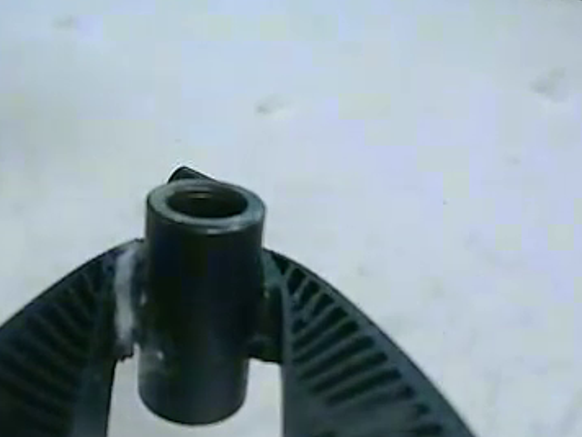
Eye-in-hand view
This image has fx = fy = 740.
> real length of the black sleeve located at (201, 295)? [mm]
43 mm
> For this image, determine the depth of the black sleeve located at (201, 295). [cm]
12.0 cm
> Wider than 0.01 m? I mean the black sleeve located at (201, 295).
yep
